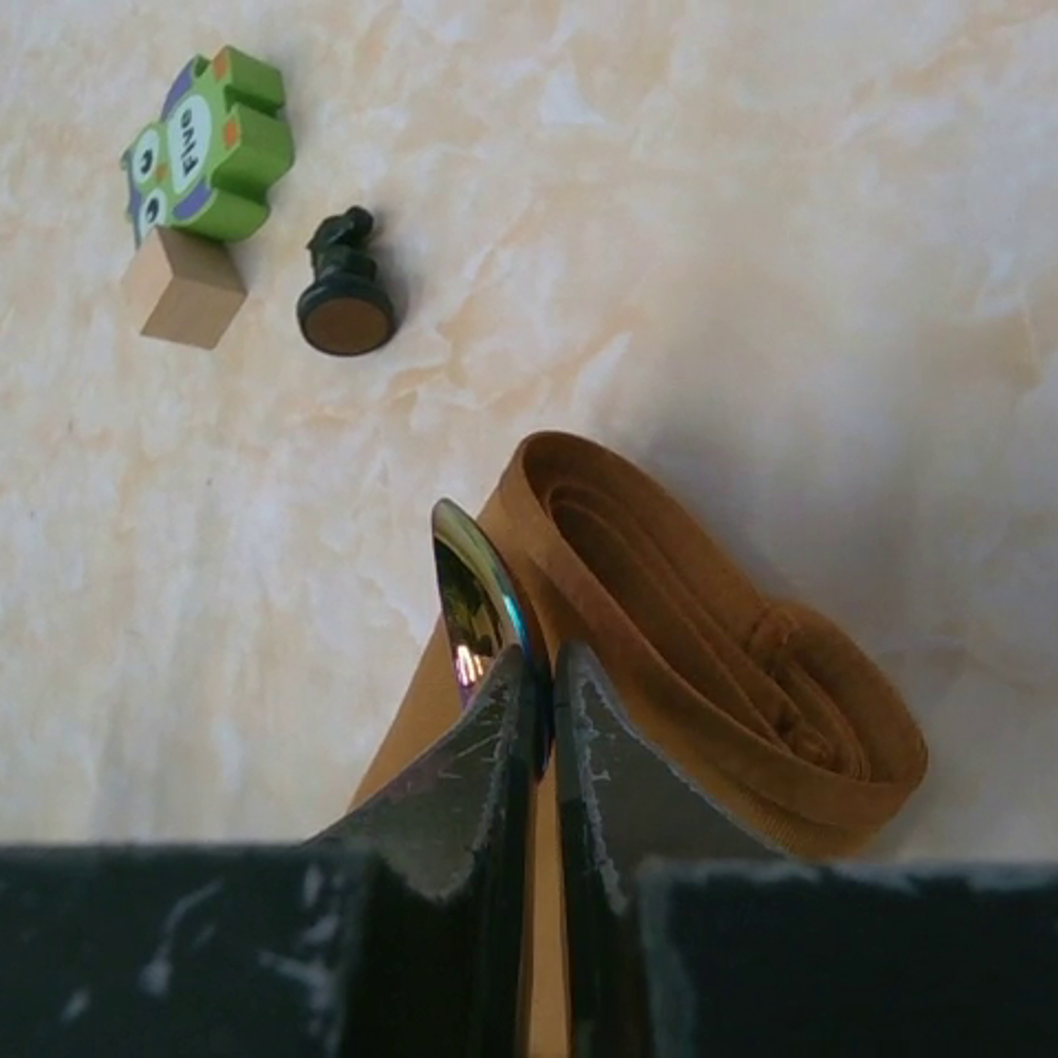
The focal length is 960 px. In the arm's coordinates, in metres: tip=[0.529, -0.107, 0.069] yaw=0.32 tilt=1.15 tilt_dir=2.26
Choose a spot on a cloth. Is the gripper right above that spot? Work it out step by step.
Cloth: at (759, 699)
Where the gripper would land: (708, 670)
Offset right in the picture ≈ 0.019 m
Offset up in the picture ≈ -0.005 m
Picture right, in the arm's axes = (cos(yaw), sin(yaw)) = (cos(0.32), sin(0.32)) = (0.949, 0.315)
Picture up, in the arm's axes = (-sin(yaw), cos(yaw)) = (-0.315, 0.949)
Move = offset right * picture right + offset up * picture up = 0.019 * (0.949, 0.315) + (-0.005) * (-0.315, 0.949) = (0.020, 0.001) m
Target = tip + move = (0.529, -0.107) + (0.020, 0.001) = (0.549, -0.106) m
Length of the move = sqrt(0.020^2 + 0.001^2) = 0.02002 m
Lined up (within 0.02 m)? 0.02002 >= 0.02, so no
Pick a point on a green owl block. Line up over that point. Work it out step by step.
Green owl block: at (208, 159)
Where the gripper would land: (708, 670)
Offset right in the picture ≈ -0.156 m
Offset up in the picture ≈ 0.153 m
Picture right, in the arm's axes = (cos(yaw), sin(yaw)) = (cos(0.32), sin(0.32)) = (0.949, 0.315)
Picture up, in the arm's axes = (-sin(yaw), cos(yaw)) = (-0.315, 0.949)
Move = offset right * picture right + offset up * picture up = -0.156 * (0.949, 0.315) + 0.153 * (-0.315, 0.949) = (-0.196, 0.096) m
Target = tip + move = (0.529, -0.107) + (-0.196, 0.096) = (0.333, -0.011) m
Length of the move = sqrt((-0.196)^2 + 0.096^2) = 0.218 m
Lined up before moving (within 0.02 m)? 0.218 >= 0.02, so no
